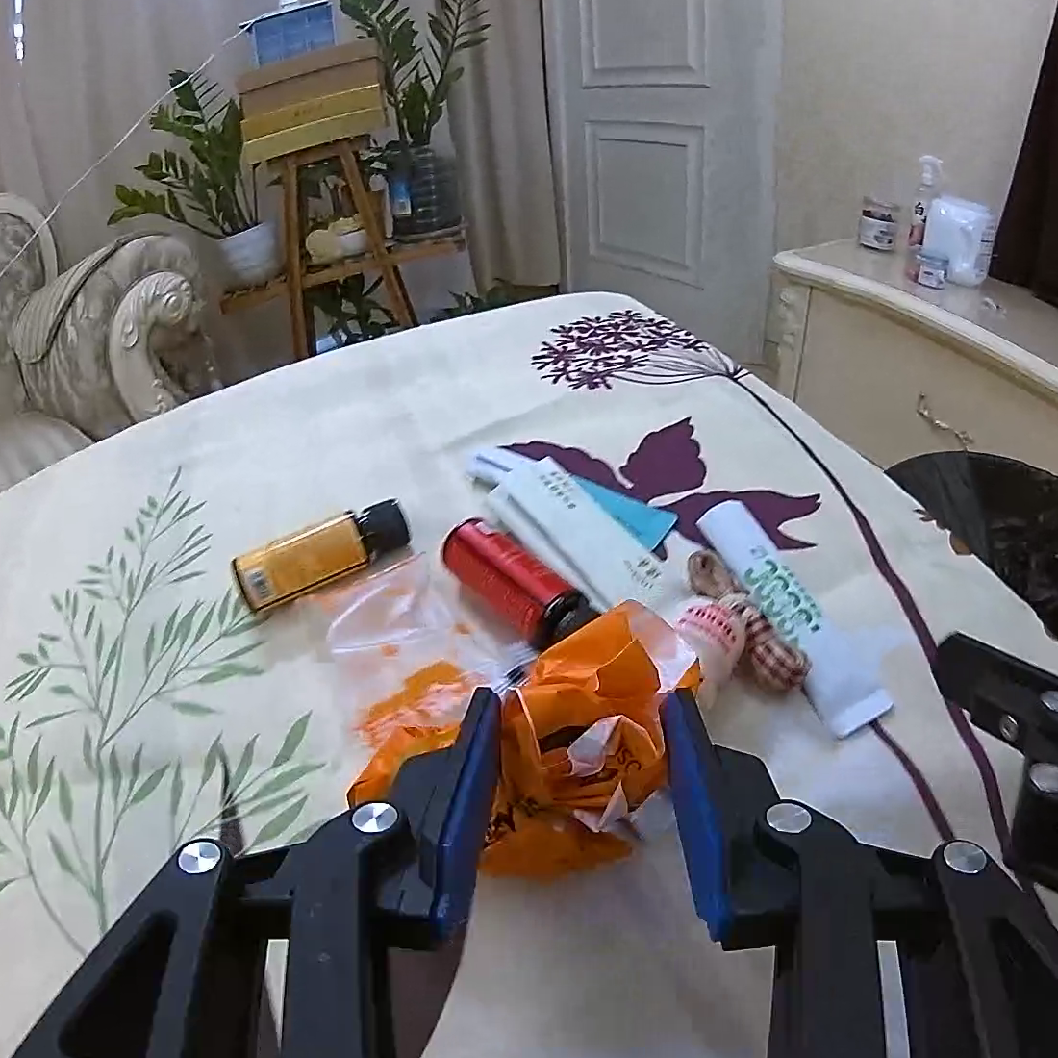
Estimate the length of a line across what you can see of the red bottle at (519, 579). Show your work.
Actual size ≈ 2.3 cm
Edge pixels: (492, 613), (537, 558)
Size in pixels = √((537 − 492)² + (613 − 558)²) = 71 px
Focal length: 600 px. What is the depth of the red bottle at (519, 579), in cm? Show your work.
Distance = focal length × actual size ÷ size in pixels = 600 × 2.3 ÷ 71 = 19.4 cm
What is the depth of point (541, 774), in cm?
11.1
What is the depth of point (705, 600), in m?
0.175
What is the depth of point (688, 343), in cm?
35.2
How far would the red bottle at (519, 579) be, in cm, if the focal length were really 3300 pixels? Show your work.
Distance = focal length × actual size ÷ size in pixels = 3300 × 2.3 ÷ 71 = 106.9 cm
